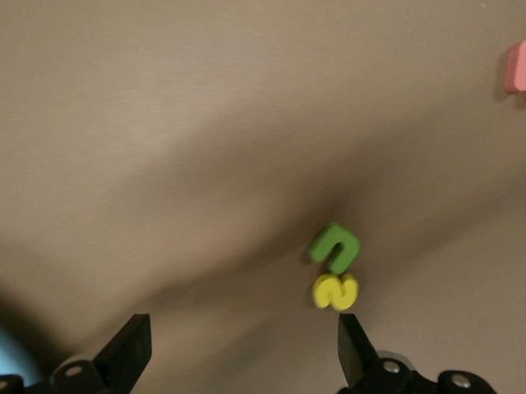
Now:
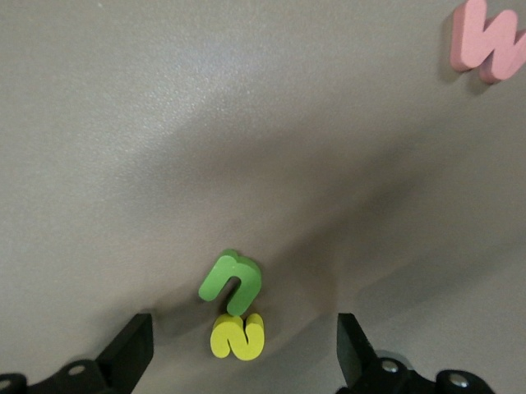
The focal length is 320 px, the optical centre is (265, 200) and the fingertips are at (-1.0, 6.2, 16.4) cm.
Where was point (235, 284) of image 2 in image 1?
[335, 249]
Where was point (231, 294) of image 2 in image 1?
[331, 257]
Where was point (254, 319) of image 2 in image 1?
[350, 277]
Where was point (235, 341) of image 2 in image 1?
[334, 294]
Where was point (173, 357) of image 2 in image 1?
[278, 308]
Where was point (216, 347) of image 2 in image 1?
[318, 300]
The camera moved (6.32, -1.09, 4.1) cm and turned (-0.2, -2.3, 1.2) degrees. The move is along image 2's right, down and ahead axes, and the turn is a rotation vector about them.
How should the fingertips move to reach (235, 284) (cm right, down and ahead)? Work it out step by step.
Same point in image 1: (335, 249)
Lens distortion: small
Without the rotation = (335, 249) rotated by (0.2, 2.3, -1.2) degrees = (350, 247)
Disparity in x = 350 - 235 = 115 px
Pixels from centre = 350 - 265 = 85 px
Depth = (focal length * move right - pixels from centre * move ahead) / disparity = (320 * 6.32 - 85 * 4.1) / 115 = (2022.4 - 348.5) / 115 = 1673.9 / 115 = 14.6 cm
Right of the camera = (x - centre x) * depth / focal length = (235 - 265) * 14.6 / 320 = -1.4 cm
Down from the camera = (y - centre y) * depth / focal length = (284 - 200) * 14.6 / 320 = 3.8 cm
From the fingertips = (right, down, depth) - fingertips = (-1.4, 3.8, 14.6) - (-1.0, 6.2, 16.4) = (-0.4, -2.4, -1.8) cm
Between the fingers? no
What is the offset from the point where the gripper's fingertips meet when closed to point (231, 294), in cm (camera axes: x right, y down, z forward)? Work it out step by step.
Same point in image 1: (331, 257)
Lens distortion: small
Without the rotation = (331, 257) rotated by (0.2, 2.3, -1.2) degrees = (346, 255)
Disparity in x = 346 - 231 = 115 px
Pixels from centre = 346 - 265 = 81 px
Depth = (focal length * move right - pixels from centre * move ahead) / disparity = (320 * 6.32 - 81 * 4.1) / 115 = (2022.4 - 332.1) / 115 = 1690.3 / 115 = 14.7 cm
Right of the camera = (x - centre x) * depth / focal length = (231 - 265) * 14.7 / 320 = -1.6 cm
Down from the camera = (y - centre y) * depth / focal length = (294 - 200) * 14.7 / 320 = 4.3 cm
From the fingertips = (right, down, depth) - fingertips = (-1.6, 4.3, 14.7) - (-1.0, 6.2, 16.4) = (-0.6, -1.9, -1.7) cm
Between the fingers? no
